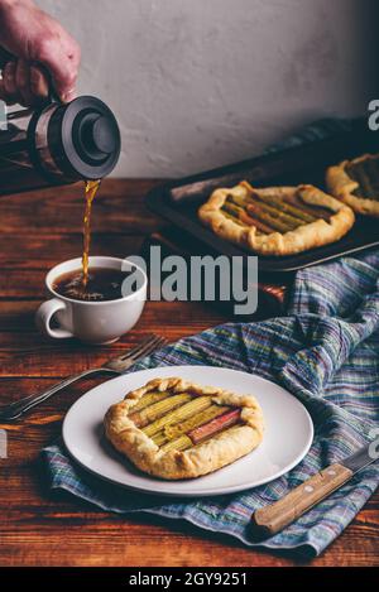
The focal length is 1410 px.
Q1. Relative to the camera, is the coffee pot lid at (85, 138) nearer than the spot at pixel (106, 77)?
Options: Yes | No
A1. Yes

Q2. Camera-to-pastry crust at (195, 453) range?
Options: 2.2 ft | 1.0 ft | 4.7 ft | 10.0 ft
A2. 4.7 ft

Q3. Find the depth of the white coffee cup at (91, 312).
Options: 2.9 ft | 5.5 ft
A3. 5.5 ft

Q4. Who's closer to the camera, the spot at pixel (143, 35) or the spot at pixel (84, 446)?
Options: the spot at pixel (143, 35) | the spot at pixel (84, 446)
A4. the spot at pixel (84, 446)

